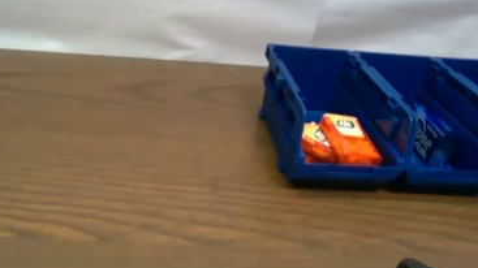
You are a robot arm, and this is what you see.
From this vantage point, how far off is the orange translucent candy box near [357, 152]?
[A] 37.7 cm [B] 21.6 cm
[A] 37.7 cm
